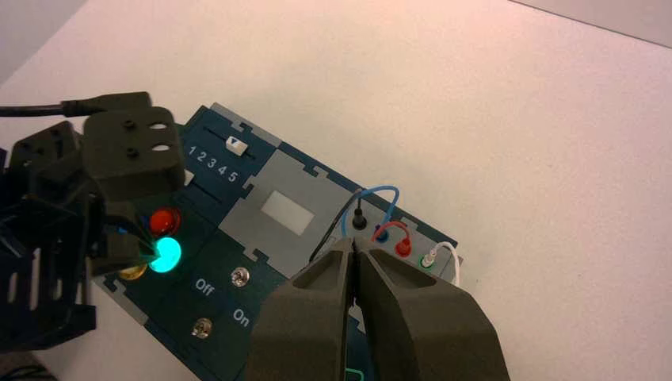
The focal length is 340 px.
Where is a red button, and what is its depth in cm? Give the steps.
Position in the image: (166, 218)
Endpoints: (150, 222), (180, 222)
Span in pixels = 180 - 150 = 30 px
Real span ≈ 2.9 cm
Distance = focal length × real span / span in pixels = 340 × 2.9 / 30 = 32.9 cm
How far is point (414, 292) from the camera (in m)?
0.085
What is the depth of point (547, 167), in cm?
40.2
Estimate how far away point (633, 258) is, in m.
0.357
